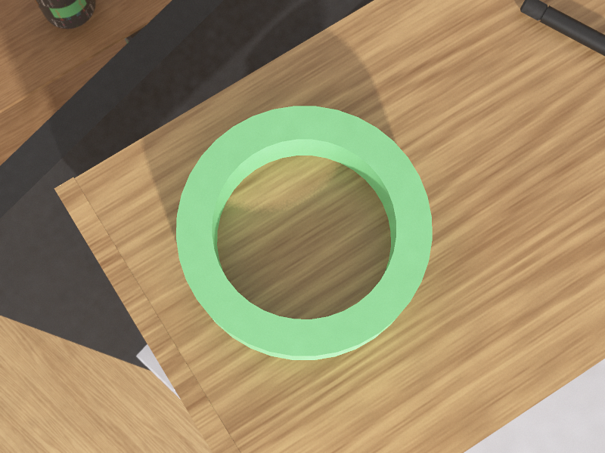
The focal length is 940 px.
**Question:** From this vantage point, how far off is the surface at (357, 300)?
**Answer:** 15.9 inches

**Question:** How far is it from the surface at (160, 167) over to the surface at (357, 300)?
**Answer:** 4.1 inches

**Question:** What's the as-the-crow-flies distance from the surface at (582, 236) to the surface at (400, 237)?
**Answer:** 3.4 inches

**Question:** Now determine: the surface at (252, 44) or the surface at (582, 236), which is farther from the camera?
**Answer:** The surface at (252, 44)

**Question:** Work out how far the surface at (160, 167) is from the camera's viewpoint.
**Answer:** 16.4 inches

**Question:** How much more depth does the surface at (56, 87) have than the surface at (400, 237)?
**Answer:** 42.1 inches

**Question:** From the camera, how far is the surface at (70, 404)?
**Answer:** 62.5 inches

